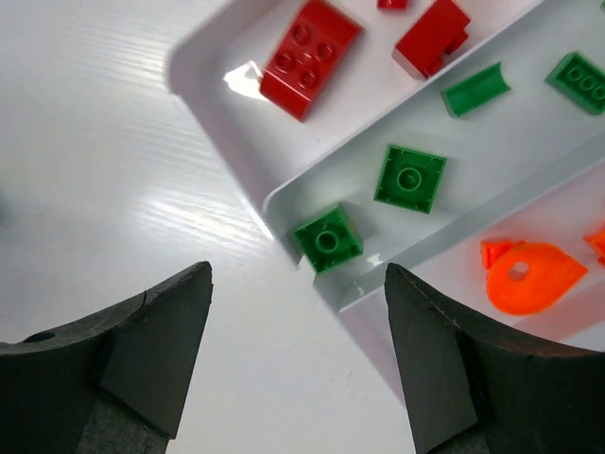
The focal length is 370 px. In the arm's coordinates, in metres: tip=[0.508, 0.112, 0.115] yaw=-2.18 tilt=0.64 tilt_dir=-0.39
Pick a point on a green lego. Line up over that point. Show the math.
Green lego: pixel (328, 237)
Where the gripper would land: (322, 225)
Gap right in the picture: about 0.003 m
Gap up in the picture: about -0.008 m
Picture right, in the arm's axes = (cos(yaw), sin(yaw)) = (cos(-2.18), sin(-2.18)) = (-0.572, -0.820)
Picture up, in the arm's axes = (-sin(yaw), cos(yaw)) = (0.820, -0.572)
Move = gap right * picture right + gap up * picture up = 0.003 * (-0.572, -0.820) + (-0.008) * (0.820, -0.572) = (-0.008, 0.002) m
New position = tip + move = (0.508, 0.112) + (-0.008, 0.002) = (0.500, 0.114) m
Length of the move = sqrt((-0.008)^2 + 0.002^2) = 0.008 m
Lined up to begin with (within 0.02 m)? 0.008 < 0.02, so yes
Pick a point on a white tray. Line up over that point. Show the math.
White tray: pixel (219, 132)
Where the gripper would land: (322, 225)
Gap right in the picture: about -0.063 m
Gap up in the picture: about 0.054 m
Picture right, in the arm's axes = (cos(yaw), sin(yaw)) = (cos(-2.18), sin(-2.18)) = (-0.572, -0.820)
Picture up, in the arm's axes = (-sin(yaw), cos(yaw)) = (0.820, -0.572)
Move = gap right * picture right + gap up * picture up = -0.063 * (-0.572, -0.820) + 0.054 * (0.820, -0.572) = (0.080, 0.021) m
New position = tip + move = (0.508, 0.112) + (0.080, 0.021) = (0.588, 0.133) m
Length of the move = sqrt(0.080^2 + 0.021^2) = 0.083 m
Lined up to begin with (within 0.02 m)? 0.083 >= 0.02, so no
